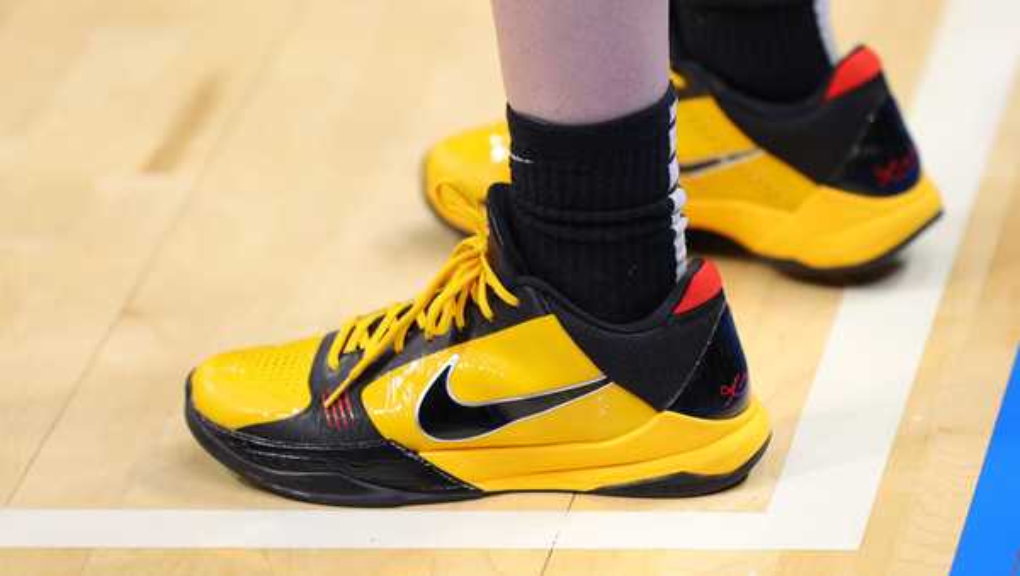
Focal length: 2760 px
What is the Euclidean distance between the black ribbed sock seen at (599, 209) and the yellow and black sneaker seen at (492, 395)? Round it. 12 cm
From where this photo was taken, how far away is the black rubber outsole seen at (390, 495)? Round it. 151 cm
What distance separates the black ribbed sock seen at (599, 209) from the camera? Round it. 143 cm
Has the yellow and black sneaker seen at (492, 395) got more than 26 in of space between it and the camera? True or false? true
